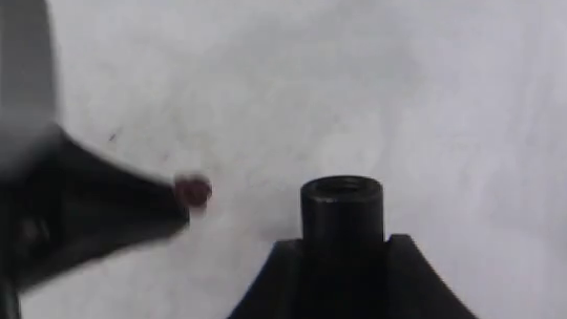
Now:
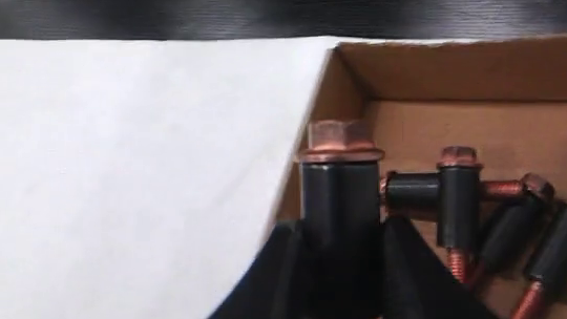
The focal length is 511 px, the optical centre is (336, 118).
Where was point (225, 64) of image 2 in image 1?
out of view
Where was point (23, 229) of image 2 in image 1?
out of view
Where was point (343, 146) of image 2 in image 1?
out of view
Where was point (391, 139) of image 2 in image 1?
out of view
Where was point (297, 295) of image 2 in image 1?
on the gripper
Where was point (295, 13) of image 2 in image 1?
out of view
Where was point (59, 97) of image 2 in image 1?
out of view
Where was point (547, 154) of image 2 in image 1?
out of view
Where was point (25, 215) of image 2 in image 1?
out of view
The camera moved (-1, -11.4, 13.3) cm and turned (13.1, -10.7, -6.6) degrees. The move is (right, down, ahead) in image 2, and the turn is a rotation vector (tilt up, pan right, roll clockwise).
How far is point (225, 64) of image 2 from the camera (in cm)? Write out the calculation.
Match in image 1: out of view, so can't triangulate
Estimated depth ~ 38.5 cm
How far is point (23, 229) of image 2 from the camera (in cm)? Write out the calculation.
Match in image 1: out of view, so can't triangulate
Estimated depth ~ 36.0 cm
